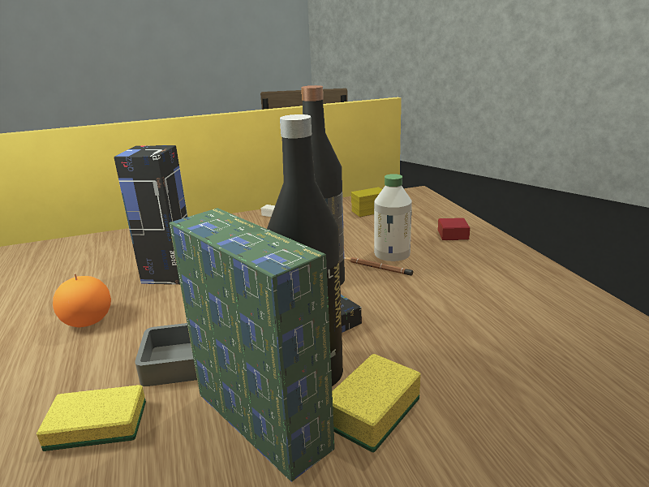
From where this photo was taken, how far away is the sponge @ (92, 418) (centimeters)? Number only.
=> 51.3
I'm wondering how far the spot at (354, 257) is from the block @ (364, 201). Give it in centimeters. Number only.
=> 22.1
What's the camera's distance to the box @ (152, 208) (centimeters)? Number only.
=> 77.0
From the spot at (148, 271), how far is the box @ (152, 208) (centimeters)? Number only.
=> 11.3
What distance separates the block @ (364, 201) from the camera (centimeters)? Number only.
=> 105.5
what depth is the spot at (148, 271) at
Give it in centimeters. Number only.
=> 81.8
